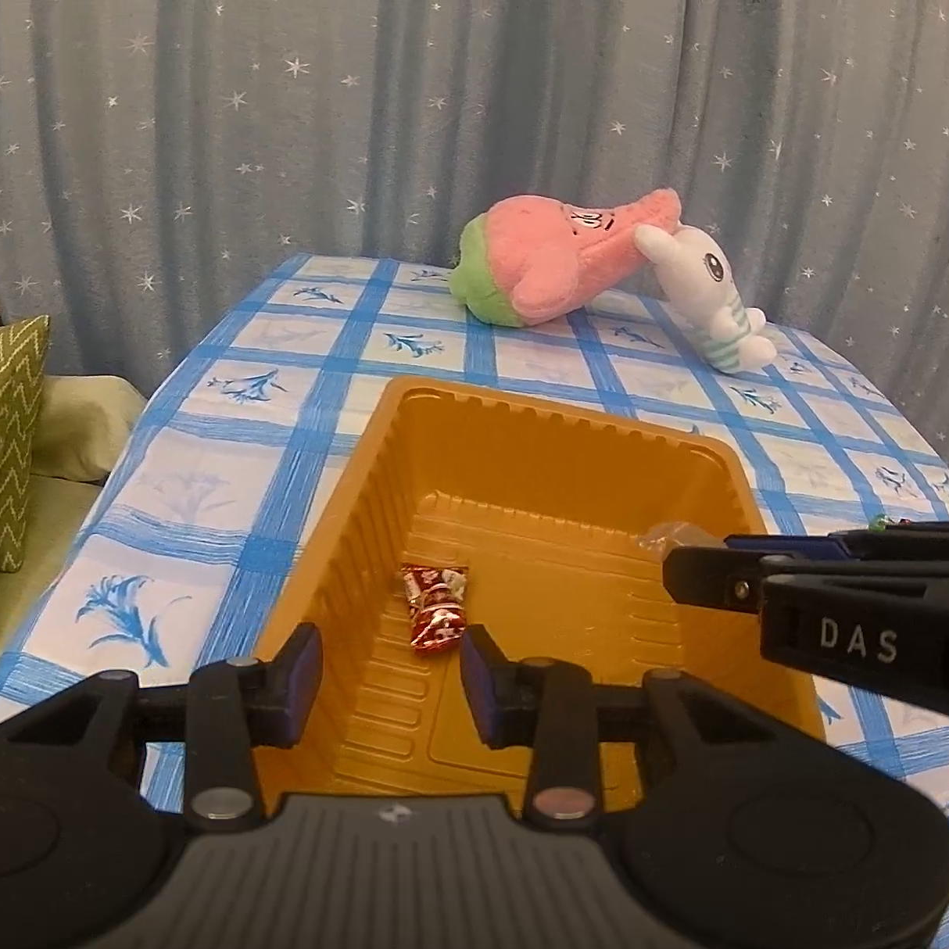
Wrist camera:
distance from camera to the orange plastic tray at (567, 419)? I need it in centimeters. 32.3 cm
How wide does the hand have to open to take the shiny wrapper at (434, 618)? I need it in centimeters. 2.6 cm
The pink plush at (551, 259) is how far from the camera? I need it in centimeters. 49.1 cm
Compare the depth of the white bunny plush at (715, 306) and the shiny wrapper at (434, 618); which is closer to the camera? The shiny wrapper
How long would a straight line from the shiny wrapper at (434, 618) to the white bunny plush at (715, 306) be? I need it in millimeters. 440 mm
